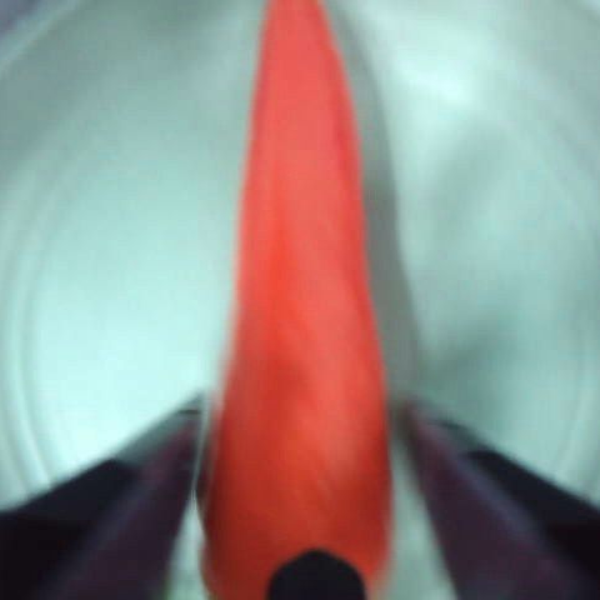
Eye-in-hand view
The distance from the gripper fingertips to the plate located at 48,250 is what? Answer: 89 mm
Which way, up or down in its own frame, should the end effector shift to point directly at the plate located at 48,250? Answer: up
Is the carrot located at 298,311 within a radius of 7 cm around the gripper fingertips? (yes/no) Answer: yes
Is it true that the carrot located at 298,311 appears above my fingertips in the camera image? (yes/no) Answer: yes
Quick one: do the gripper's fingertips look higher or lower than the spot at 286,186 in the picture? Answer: lower
